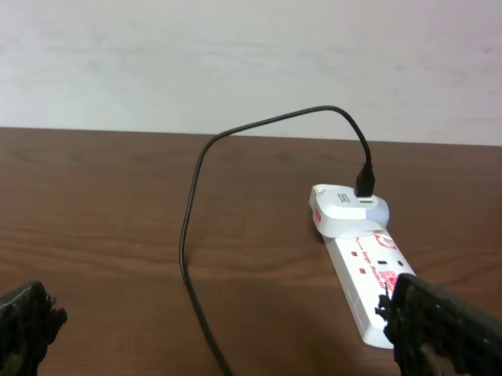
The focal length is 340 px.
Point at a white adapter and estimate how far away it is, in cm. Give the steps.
Position in the image: (351, 217)
Edge pixels: (337, 273), (397, 248)
Span in pixels = sqrt((397 - 337)^2 + (273 - 248)^2) = 65 px
Physical span ≈ 6.5 cm
Depth = focal length * physical span / span in pixels = 340 * 6.5 / 65 = 34.0 cm
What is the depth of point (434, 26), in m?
0.527
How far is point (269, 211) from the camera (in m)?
0.415
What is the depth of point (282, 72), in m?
0.568
